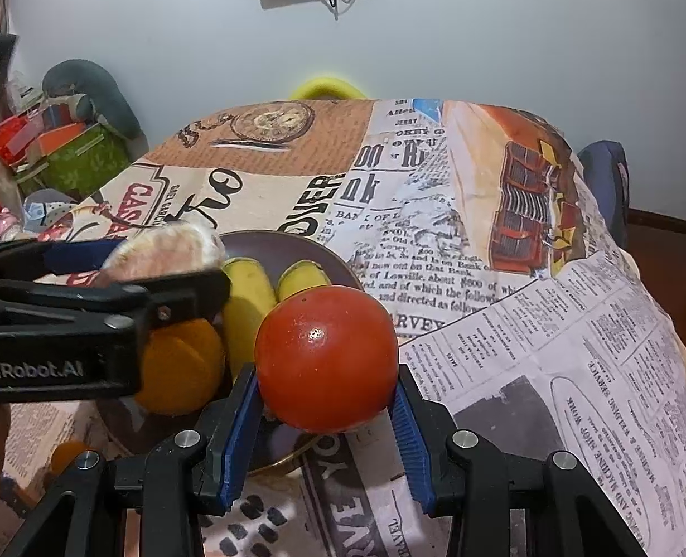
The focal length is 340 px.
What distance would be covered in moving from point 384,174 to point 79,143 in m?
1.434

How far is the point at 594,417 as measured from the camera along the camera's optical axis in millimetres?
156

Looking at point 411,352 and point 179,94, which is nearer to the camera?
point 411,352

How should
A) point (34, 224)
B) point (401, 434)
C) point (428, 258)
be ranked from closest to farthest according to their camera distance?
point (401, 434), point (428, 258), point (34, 224)

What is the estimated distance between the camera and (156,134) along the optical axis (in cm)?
132.3

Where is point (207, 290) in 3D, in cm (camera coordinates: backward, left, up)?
(-12.3, 5.1, -0.4)

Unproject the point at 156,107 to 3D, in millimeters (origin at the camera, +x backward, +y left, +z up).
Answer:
(-1233, 807, 767)

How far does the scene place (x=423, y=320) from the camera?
0.219 meters

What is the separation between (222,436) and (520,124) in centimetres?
52.2

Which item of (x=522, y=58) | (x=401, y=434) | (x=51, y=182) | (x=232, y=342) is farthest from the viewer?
(x=51, y=182)

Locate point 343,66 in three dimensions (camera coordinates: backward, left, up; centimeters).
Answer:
(-107.0, -1.3, 76.1)

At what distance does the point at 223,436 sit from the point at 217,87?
1437mm

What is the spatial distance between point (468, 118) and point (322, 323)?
434 mm

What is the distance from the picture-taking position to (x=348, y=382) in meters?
0.094

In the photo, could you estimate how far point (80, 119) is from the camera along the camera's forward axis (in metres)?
1.067

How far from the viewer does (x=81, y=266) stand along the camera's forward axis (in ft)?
0.495

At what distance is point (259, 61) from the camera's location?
108.3 cm

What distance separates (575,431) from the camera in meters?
0.154

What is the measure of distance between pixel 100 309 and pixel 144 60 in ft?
5.161

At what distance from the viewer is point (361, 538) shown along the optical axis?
5.35 inches

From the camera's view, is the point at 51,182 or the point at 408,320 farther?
the point at 51,182

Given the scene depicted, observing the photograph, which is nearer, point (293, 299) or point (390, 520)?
point (293, 299)

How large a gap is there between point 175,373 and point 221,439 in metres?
0.101
